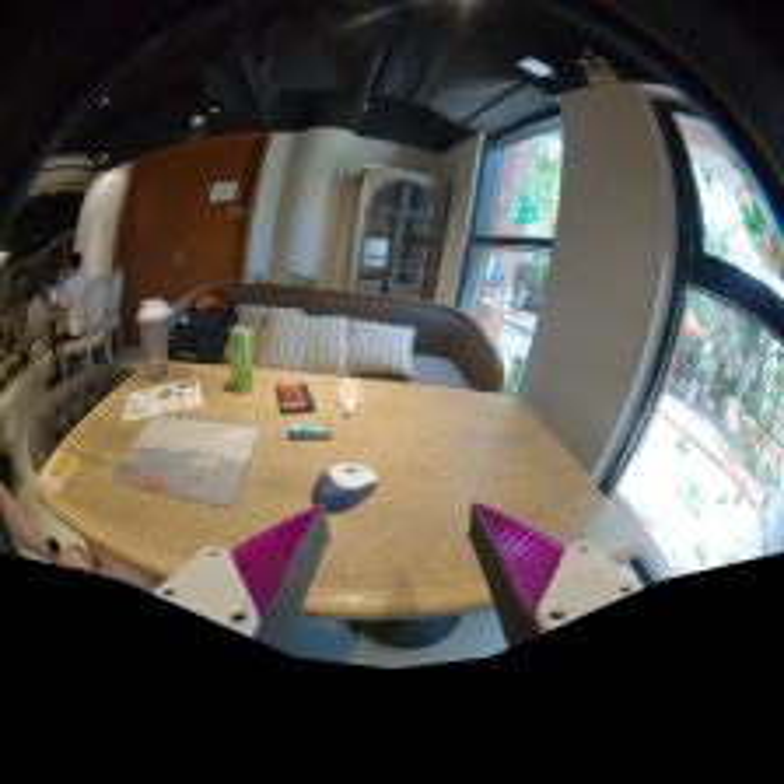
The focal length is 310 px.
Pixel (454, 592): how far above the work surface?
It's 0.0 inches up.
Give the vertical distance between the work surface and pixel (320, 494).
It's 0.8 inches up.
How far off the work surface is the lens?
The camera is at 13.7 inches.
